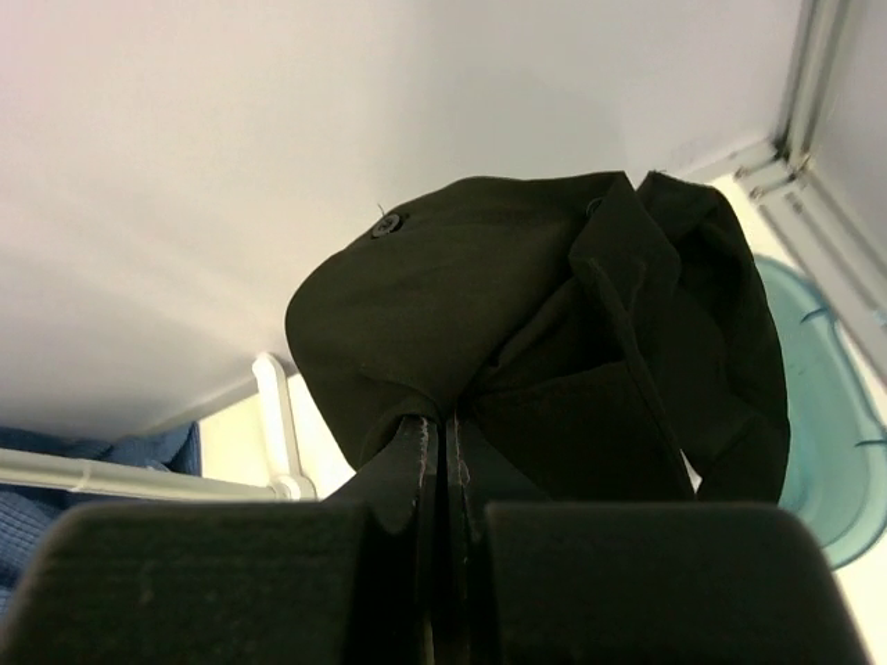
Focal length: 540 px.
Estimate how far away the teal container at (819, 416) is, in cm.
37.9
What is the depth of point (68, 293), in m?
0.496
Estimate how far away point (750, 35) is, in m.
0.451
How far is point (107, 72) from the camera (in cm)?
34.4
